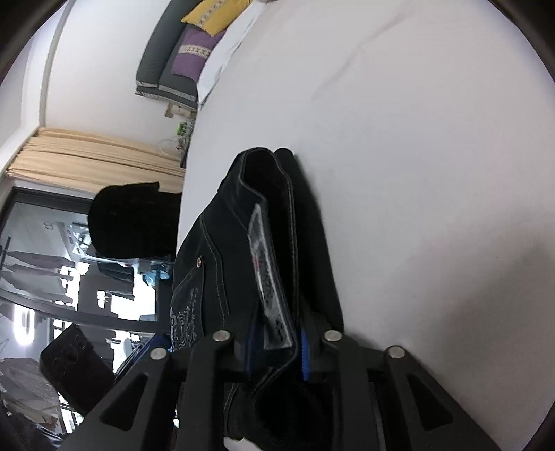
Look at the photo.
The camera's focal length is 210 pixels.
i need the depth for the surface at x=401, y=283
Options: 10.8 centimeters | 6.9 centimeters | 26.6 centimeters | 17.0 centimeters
10.8 centimeters
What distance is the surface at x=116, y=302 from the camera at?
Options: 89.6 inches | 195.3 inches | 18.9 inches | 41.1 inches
89.6 inches
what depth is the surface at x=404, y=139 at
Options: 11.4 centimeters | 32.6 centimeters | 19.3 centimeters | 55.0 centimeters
11.4 centimeters
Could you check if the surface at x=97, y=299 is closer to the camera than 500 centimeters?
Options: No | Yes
Yes
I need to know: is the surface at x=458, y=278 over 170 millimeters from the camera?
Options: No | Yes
No
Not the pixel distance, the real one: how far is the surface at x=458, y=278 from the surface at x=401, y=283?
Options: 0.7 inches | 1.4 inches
1.4 inches
